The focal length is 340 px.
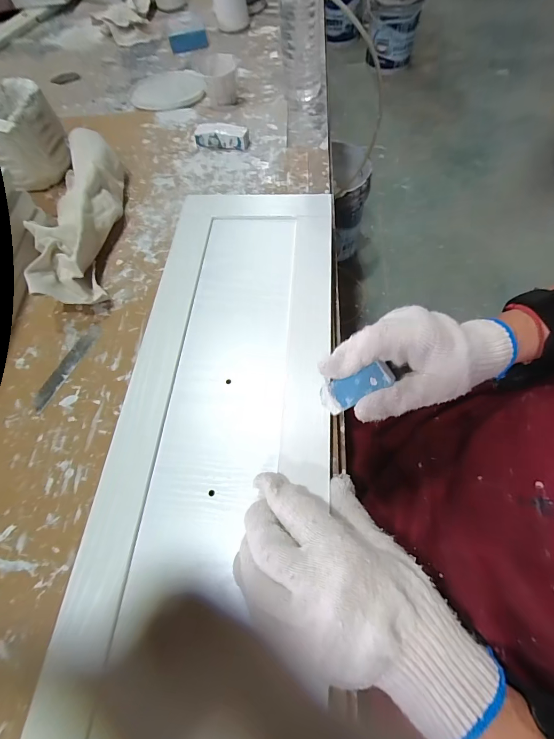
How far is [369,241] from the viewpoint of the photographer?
1.439m

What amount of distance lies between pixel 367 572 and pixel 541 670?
0.154 m

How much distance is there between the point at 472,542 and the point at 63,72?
95.2cm

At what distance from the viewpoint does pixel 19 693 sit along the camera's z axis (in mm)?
221

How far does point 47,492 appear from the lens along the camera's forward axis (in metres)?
0.281

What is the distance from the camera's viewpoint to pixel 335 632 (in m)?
0.178

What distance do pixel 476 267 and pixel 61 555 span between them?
154.8cm

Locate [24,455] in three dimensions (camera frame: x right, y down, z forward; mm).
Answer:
(-218, 74, 296)

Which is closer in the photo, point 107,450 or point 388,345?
point 388,345

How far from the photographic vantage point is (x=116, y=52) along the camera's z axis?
0.657 metres

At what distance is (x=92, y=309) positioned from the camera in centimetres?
36.3

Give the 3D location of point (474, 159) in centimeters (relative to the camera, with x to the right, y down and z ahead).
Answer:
(96.6, -102.4, 167.9)

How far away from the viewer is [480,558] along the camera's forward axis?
249mm

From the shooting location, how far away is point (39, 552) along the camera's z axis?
0.262 metres

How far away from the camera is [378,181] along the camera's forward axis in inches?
64.17

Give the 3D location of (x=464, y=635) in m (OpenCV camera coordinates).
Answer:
(0.103, 0.145, 0.188)

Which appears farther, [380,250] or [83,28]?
[380,250]

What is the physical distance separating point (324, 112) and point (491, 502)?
55.1 centimetres

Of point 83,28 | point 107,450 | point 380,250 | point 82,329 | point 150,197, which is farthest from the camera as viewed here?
point 380,250

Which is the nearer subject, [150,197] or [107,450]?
[107,450]

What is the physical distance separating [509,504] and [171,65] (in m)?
0.823

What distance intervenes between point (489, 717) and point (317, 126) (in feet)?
2.041

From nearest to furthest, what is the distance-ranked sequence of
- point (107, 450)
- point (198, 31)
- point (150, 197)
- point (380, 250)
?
point (107, 450)
point (150, 197)
point (198, 31)
point (380, 250)
